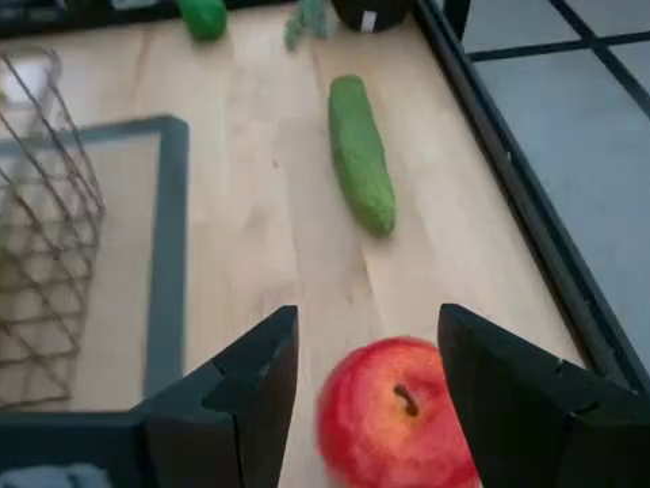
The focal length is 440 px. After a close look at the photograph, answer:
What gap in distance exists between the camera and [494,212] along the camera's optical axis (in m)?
0.320

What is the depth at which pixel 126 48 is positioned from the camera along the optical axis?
47.8 centimetres

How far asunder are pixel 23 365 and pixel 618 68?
215.0cm

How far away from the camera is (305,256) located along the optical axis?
0.307 m

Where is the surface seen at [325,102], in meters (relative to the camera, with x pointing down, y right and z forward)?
(-0.130, 0.000, 0.404)

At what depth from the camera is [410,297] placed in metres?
0.284

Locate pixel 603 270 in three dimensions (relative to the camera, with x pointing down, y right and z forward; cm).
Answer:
(7.5, 78.3, 122.6)

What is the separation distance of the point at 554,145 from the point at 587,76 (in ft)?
1.487

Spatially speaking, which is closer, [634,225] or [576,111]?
[634,225]

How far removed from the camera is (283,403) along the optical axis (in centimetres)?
8.5

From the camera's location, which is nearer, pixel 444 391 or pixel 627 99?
pixel 444 391

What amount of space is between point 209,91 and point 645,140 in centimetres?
164.7

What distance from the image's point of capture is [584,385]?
6.4cm

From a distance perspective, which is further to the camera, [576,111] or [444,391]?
[576,111]

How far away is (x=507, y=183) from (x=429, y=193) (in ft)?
0.185

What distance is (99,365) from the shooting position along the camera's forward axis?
0.269 m

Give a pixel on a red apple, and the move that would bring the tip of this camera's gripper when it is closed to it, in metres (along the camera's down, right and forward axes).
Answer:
(398,415), offset (0.049, 0.019, 0.065)

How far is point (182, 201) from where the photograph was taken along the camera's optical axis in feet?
1.130
